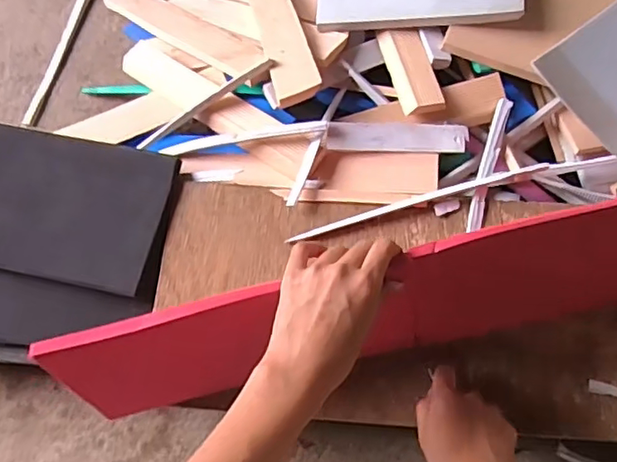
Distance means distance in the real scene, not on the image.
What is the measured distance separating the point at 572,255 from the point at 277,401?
0.334 m

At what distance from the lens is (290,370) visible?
37.0cm

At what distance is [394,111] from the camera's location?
620mm

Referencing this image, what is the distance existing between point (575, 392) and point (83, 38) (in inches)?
28.60

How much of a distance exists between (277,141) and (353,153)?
3.28 inches

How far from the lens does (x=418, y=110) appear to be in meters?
0.601

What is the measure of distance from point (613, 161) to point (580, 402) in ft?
0.784

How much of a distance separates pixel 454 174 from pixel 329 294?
0.285 meters

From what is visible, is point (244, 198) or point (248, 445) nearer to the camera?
point (248, 445)

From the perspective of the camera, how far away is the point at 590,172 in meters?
0.603

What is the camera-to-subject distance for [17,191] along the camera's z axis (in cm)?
61.9

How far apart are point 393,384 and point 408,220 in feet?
0.533

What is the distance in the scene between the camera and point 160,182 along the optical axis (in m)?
0.609

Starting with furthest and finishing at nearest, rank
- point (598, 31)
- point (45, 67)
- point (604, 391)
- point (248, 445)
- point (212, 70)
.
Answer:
point (45, 67) → point (212, 70) → point (598, 31) → point (604, 391) → point (248, 445)

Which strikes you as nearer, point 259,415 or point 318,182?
point 259,415

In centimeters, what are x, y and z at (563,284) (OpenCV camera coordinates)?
(24.3, 5.0, 54.2)

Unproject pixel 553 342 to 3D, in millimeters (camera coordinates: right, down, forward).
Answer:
(232, 105, 543)

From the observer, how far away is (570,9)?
62.8 centimetres

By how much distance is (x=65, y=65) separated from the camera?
770mm

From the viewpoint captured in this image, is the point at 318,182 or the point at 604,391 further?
the point at 318,182

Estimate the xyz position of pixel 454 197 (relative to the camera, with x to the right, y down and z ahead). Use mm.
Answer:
(151, -34, 588)

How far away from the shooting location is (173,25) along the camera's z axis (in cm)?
74.5

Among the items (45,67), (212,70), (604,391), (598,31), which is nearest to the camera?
(604,391)
